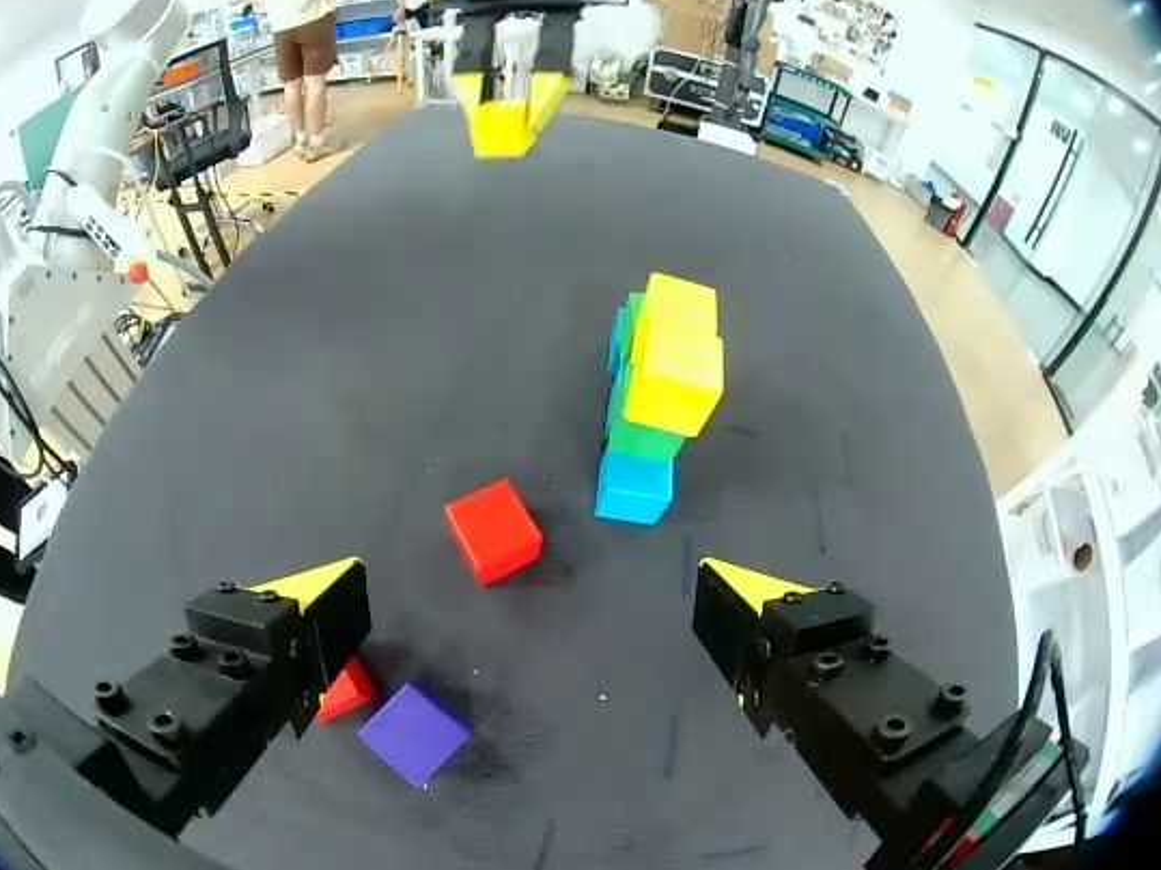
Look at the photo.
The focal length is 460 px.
How wide should I open the fingers to get around the yellow cube seen at (679, 373) (centimetres)? Roughly is fine.
Answer:
roughly 3 centimeters
At what distance from the camera does the yellow cube seen at (679, 373) appear (centimetres)? Roughly is fine.
Answer:
roughly 15 centimeters
